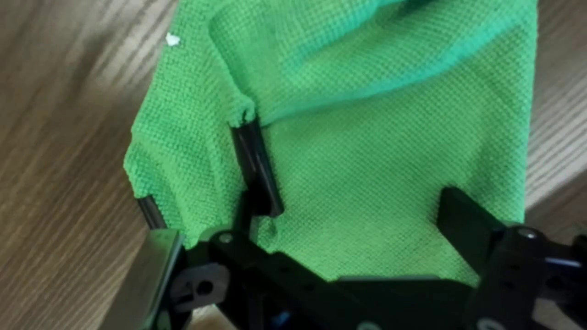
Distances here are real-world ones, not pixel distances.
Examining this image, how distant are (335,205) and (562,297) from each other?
8.7 cm

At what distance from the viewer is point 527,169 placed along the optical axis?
0.521 feet

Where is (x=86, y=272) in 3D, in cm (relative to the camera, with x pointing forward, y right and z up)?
(19.0, -11.7, -6.0)

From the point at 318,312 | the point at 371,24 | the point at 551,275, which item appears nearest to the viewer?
the point at 318,312

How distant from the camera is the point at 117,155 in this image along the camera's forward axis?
16.1 centimetres

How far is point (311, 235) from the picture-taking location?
6.36 inches

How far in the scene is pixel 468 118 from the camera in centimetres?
14.0

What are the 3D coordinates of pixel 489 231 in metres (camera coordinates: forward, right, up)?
(0.123, 0.071, -0.024)

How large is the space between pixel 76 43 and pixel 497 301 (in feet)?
0.567

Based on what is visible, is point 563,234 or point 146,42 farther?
point 563,234

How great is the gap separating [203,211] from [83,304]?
0.361 feet

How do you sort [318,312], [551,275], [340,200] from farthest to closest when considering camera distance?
[340,200], [551,275], [318,312]

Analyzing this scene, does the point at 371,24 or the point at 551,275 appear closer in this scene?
the point at 551,275

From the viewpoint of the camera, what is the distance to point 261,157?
0.147 m

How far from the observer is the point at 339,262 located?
0.548 ft

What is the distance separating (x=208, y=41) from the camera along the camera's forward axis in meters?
0.134

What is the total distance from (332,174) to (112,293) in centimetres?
14.8

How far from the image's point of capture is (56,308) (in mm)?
201

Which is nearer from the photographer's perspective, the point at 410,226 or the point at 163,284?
the point at 163,284

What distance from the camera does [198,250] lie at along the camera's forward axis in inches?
4.51

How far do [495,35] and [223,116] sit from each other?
112 mm

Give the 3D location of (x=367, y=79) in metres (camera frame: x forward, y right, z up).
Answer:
(0.133, 0.028, 0.035)
